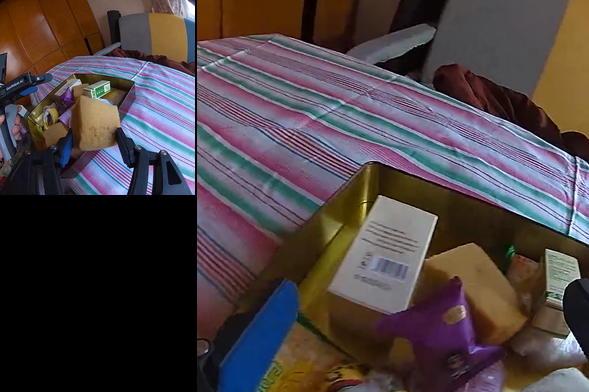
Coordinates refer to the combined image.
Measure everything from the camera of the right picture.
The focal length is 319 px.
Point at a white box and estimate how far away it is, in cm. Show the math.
Position in the image: (386, 254)
Edges: (346, 254), (417, 281)
Apparent size = √((417 - 346)² + (281 - 254)²) = 76 px
Real size ≈ 4.9 cm
Distance = focal length × real size / apparent size = 319 × 4.9 / 76 = 20.6 cm
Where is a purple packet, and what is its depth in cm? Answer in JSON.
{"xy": [448, 337], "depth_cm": 16.3}
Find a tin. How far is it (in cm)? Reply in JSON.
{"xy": [375, 181], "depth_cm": 29.0}
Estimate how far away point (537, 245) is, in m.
0.27
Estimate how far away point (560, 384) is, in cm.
16.5
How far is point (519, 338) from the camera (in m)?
0.21
